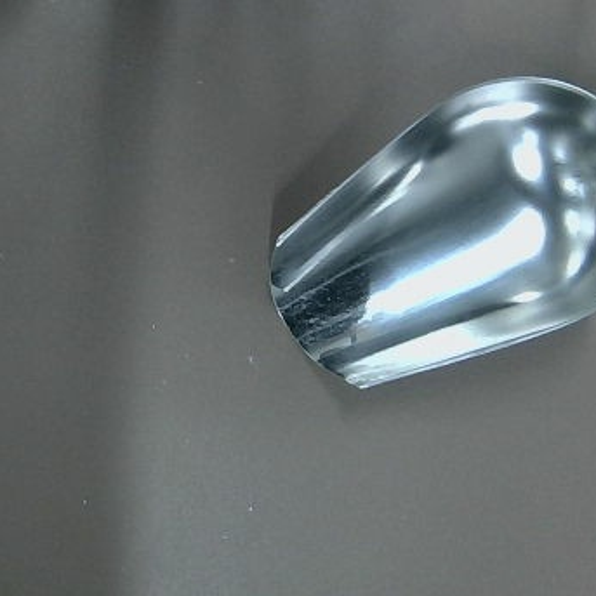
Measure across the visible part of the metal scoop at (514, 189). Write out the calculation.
Real size ≈ 9.7 cm
Edges: (480, 85), (560, 326)
Size in the image = sqrt((560 - 480)^2 + (326 - 85)^2) = 254 px
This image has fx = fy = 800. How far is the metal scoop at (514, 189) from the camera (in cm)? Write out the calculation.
Distance = focal length * real size / size in the image = 800 * 9.7 / 254 = 30.6 cm
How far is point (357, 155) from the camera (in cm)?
34.2
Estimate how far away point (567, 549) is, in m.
0.336
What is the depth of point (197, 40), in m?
0.344
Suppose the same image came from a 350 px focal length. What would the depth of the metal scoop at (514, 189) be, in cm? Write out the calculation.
Distance = focal length * real size / size in the image = 350 * 9.7 / 254 = 13.4 cm
